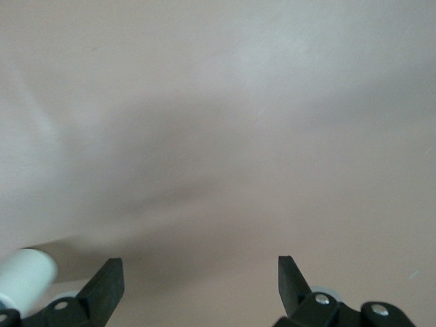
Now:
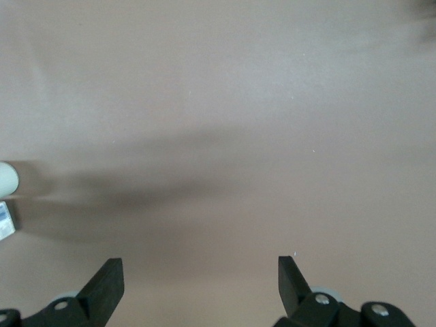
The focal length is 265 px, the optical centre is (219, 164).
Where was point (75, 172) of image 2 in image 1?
[123, 240]
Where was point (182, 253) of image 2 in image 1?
[273, 303]
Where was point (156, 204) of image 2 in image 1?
[233, 257]
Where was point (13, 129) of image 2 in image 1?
[33, 205]
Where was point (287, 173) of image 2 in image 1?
[394, 188]
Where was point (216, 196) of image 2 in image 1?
[308, 232]
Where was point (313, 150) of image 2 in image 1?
[425, 154]
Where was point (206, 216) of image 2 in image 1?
[298, 257]
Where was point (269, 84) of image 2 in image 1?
[362, 82]
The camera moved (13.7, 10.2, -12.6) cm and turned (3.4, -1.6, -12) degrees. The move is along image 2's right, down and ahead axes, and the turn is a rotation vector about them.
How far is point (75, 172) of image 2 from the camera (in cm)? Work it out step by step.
Same point in image 1: (123, 240)
Lens distortion: small
Corrected for the turn = (123, 240) rotated by (-3.4, 1.6, 12) degrees = (114, 235)
Parallax in y = 235 − 172 = 63 px
Pixels from centre = 235 − 164 = 71 px
Depth = (focal length × move down − pixels from centre × move ahead) / parallax = (265 × 10.2 − 71 × (-12.6)) / 63 = (2703 − (-894.6)) / 63 = 3597.6 / 63 = 57.1 cm
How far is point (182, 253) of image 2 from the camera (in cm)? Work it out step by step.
Same point in image 1: (273, 303)
Lens distortion: small
Corrected for the turn = (273, 303) rotated by (-3.4, 1.6, 12) degrees = (250, 334)
Parallax in y = 334 − 253 = 81 px
Pixels from centre = 334 − 164 = 170 px
Depth = (focal length × move down − pixels from centre × move ahead) / parallax = (265 × 10.2 − 170 × (-12.6)) / 81 = (2703 − (-2142)) / 81 = 4845 / 81 = 59.8 cm
